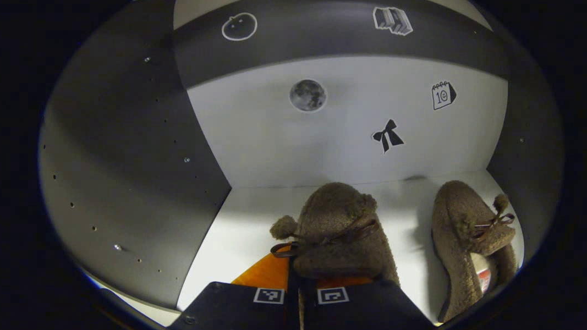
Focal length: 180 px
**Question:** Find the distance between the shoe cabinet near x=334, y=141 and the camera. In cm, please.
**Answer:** around 20.3cm

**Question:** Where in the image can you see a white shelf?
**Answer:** x=235, y=235

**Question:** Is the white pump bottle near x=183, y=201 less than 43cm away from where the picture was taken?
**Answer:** I can't answer that: there isn't a white pump bottle in the photo.

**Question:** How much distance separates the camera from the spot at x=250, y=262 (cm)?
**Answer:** around 18.6cm

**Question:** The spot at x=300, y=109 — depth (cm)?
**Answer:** around 18.1cm

